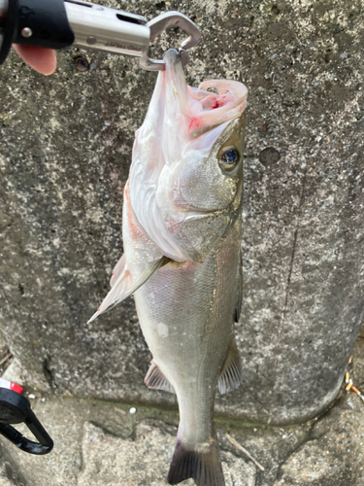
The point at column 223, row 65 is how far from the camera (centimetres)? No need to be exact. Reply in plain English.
About 60 centimeters.
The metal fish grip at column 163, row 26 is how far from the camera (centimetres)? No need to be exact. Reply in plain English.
About 45 centimeters.
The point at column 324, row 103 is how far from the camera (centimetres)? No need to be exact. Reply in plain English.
About 61 centimeters.
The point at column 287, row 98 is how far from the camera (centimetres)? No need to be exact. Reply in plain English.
About 61 centimeters.
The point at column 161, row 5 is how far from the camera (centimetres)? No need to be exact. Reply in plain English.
About 58 centimeters.
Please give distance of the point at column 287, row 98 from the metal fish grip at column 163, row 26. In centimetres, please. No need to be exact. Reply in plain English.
I'd say 22 centimeters.
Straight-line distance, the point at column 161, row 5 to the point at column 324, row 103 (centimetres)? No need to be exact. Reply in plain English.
23 centimeters or so.
